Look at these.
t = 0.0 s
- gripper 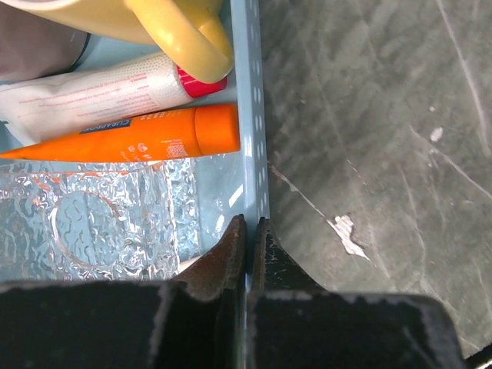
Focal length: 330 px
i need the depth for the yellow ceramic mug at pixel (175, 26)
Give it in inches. 4.4 inches
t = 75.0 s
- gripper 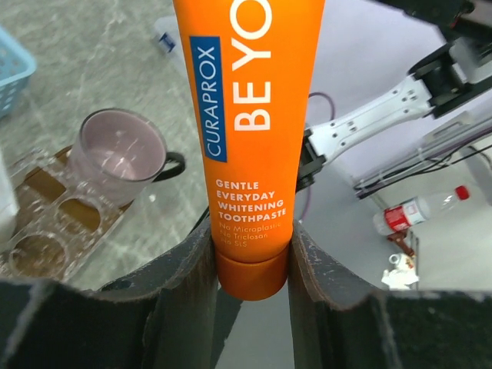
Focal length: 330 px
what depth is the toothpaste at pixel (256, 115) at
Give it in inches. 3.3 inches
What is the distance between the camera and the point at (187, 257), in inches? 3.8 inches
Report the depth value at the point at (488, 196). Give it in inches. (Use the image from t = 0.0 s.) 7.5 inches
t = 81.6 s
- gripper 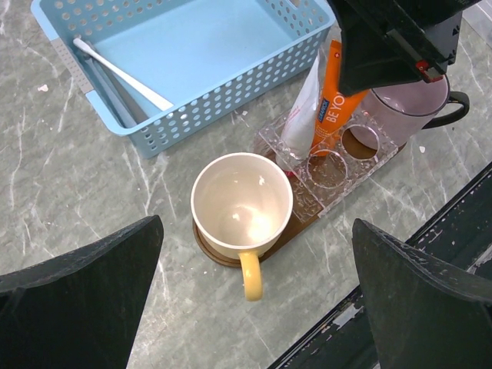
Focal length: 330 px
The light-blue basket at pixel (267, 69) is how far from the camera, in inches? 15.5 inches
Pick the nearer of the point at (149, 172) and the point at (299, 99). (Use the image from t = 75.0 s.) the point at (299, 99)
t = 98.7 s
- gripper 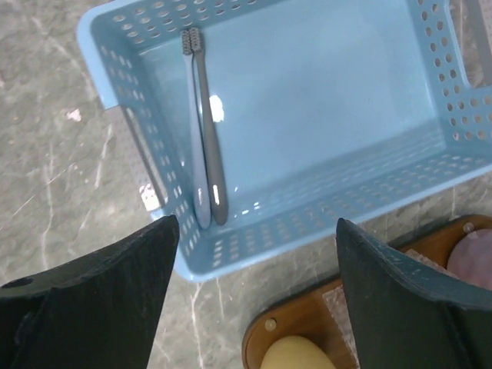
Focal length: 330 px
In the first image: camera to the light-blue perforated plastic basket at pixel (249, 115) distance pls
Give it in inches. 5.0 inches
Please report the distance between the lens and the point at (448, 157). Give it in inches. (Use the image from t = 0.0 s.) 7.5 inches
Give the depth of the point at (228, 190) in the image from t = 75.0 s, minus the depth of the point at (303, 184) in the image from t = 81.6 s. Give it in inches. -7.9 inches
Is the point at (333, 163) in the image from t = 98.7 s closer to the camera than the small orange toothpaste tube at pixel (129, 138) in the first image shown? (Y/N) N
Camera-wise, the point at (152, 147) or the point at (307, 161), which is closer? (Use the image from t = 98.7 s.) the point at (152, 147)
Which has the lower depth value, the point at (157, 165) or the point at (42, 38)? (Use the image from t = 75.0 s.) the point at (157, 165)
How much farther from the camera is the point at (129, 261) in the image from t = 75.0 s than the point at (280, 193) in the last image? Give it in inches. 3.4 inches
